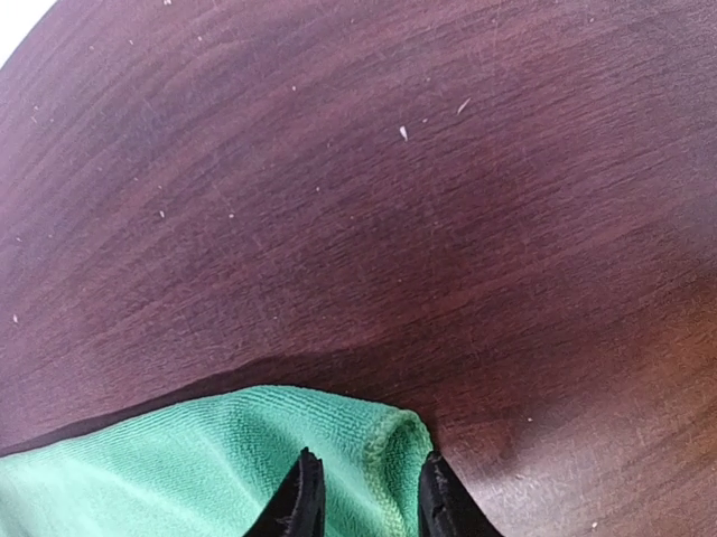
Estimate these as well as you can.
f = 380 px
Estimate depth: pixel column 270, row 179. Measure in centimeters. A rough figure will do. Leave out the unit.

14

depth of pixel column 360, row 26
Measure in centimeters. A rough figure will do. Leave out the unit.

13

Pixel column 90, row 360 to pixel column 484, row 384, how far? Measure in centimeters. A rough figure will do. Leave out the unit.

18

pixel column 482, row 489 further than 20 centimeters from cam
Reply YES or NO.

NO

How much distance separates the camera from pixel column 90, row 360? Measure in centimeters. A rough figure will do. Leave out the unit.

16

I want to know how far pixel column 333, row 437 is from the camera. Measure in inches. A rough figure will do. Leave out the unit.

4

